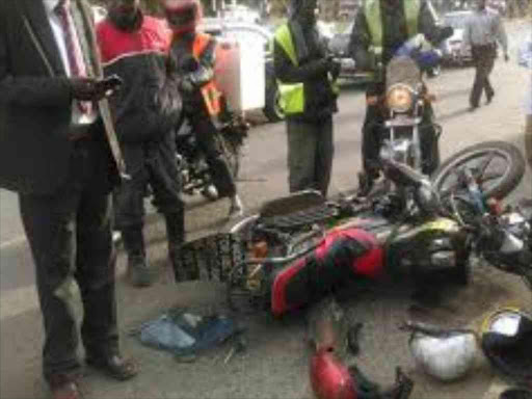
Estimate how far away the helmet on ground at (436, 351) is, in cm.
430.5
